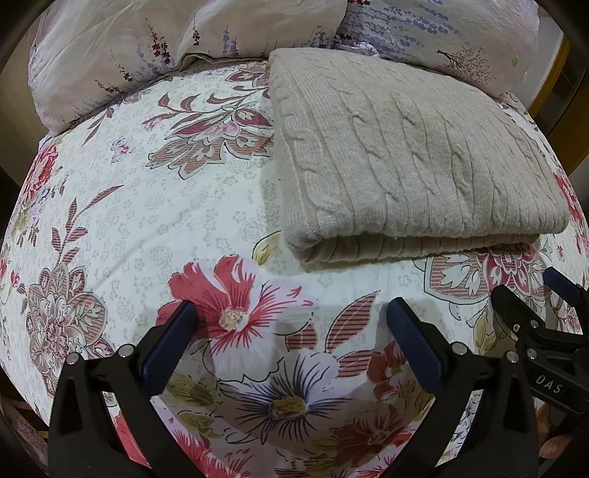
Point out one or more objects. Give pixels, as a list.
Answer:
- floral bedspread (154,205)
- beige cable-knit sweater (412,161)

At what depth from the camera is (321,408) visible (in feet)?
0.272

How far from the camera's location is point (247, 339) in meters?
0.096

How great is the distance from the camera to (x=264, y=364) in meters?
0.091

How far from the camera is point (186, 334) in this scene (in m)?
0.085

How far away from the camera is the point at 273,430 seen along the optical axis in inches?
3.04

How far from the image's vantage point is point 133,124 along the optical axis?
0.163 m

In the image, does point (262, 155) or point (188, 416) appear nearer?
point (188, 416)

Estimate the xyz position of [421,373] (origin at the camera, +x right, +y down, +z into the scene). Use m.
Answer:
(0.048, 0.050, 0.065)

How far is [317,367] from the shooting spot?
0.091 meters

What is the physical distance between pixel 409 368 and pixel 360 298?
46 millimetres

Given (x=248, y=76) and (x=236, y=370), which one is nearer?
(x=236, y=370)

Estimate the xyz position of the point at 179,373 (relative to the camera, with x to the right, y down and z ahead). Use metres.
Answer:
(-0.055, 0.064, 0.086)

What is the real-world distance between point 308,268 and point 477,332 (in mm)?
114

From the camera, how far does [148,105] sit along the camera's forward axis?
177 millimetres

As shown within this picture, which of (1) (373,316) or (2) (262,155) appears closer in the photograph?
(1) (373,316)

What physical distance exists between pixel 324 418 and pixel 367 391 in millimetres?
24
